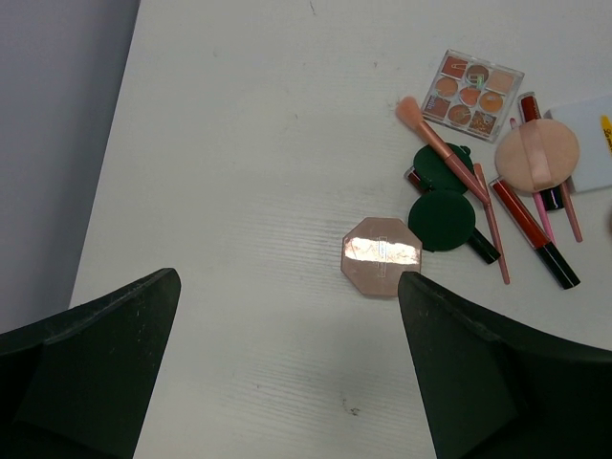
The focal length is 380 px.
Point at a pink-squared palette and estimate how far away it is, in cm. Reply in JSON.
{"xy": [472, 91], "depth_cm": 32.9}
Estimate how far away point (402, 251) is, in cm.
29.5
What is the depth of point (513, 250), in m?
0.308
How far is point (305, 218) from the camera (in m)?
0.340
